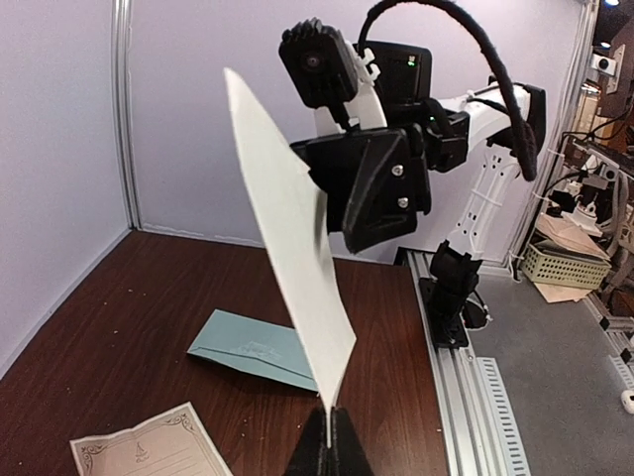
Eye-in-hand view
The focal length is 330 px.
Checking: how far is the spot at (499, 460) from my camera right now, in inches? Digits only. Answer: 14.3
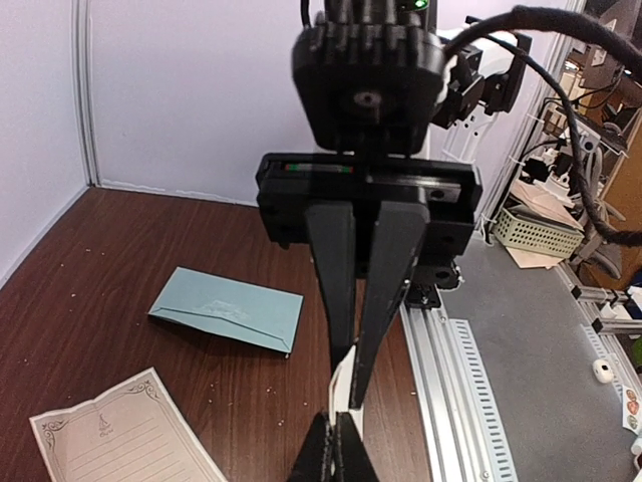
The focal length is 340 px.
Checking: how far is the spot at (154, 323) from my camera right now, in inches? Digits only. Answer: 17.2
